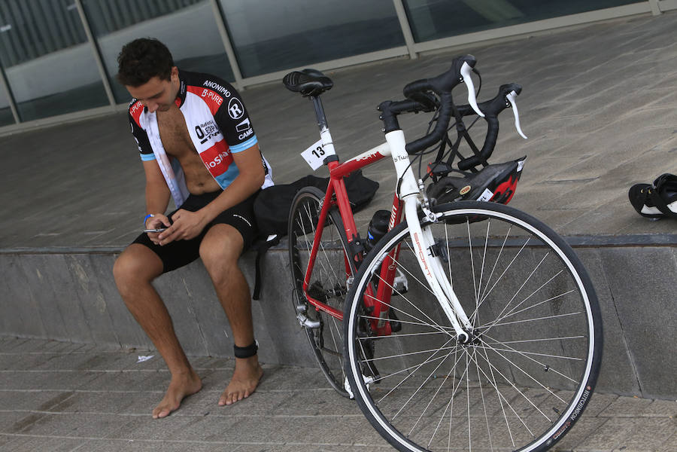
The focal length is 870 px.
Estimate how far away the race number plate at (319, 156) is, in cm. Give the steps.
Opposite edges: (307, 163), (331, 144)
Real size: about 12.2 cm
Size in pixels = sqrt((331 - 307)^2 + (163 - 144)^2) = 31 px
Depth = focal length * real size / size in pixels = 870 * 12.2 / 31 = 342.4 cm
